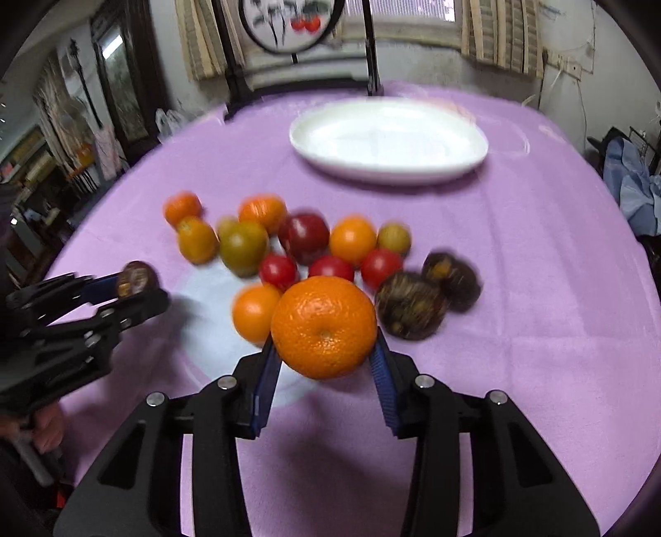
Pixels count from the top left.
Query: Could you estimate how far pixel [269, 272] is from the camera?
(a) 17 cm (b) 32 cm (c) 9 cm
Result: a
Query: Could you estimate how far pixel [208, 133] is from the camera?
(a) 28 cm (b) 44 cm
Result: b
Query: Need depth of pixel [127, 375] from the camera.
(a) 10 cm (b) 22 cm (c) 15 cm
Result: c
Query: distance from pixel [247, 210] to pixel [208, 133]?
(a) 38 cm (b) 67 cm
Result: a
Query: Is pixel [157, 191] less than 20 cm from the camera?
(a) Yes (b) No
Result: b
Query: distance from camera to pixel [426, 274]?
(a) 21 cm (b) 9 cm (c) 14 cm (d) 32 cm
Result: c
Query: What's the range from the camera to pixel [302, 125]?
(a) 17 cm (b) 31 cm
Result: b
